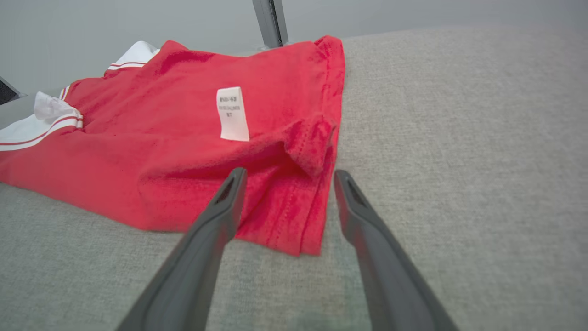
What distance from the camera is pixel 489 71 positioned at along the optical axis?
18.8 centimetres

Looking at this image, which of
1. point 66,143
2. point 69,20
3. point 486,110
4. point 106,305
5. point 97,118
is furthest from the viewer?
point 69,20

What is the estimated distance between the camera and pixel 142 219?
0.482ft

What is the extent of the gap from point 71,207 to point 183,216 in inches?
4.38

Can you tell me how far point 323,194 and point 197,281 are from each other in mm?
86

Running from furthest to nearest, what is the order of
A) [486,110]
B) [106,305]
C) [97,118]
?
1. [97,118]
2. [486,110]
3. [106,305]

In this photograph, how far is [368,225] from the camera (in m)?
0.08

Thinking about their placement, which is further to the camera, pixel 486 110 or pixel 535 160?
pixel 486 110

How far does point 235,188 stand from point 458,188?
4.89 inches

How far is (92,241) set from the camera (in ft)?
0.48

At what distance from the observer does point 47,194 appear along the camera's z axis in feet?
0.59

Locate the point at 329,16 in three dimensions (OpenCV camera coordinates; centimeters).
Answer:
(8.2, -33.6, 50.8)

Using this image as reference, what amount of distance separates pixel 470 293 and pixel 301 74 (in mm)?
192

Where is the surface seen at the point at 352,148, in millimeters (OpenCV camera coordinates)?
(41, -10, 156)

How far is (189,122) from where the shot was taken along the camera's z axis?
0.19 meters

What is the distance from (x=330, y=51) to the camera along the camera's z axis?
0.730 feet

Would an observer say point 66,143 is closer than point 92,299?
No

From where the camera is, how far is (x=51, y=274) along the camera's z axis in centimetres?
13.8

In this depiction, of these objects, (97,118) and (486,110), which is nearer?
(486,110)

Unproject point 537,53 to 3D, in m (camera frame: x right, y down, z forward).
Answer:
(0.230, -0.103, 0.197)

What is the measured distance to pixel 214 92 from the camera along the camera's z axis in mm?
221

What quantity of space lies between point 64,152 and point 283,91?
20.3 centimetres

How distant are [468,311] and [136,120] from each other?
0.28 m
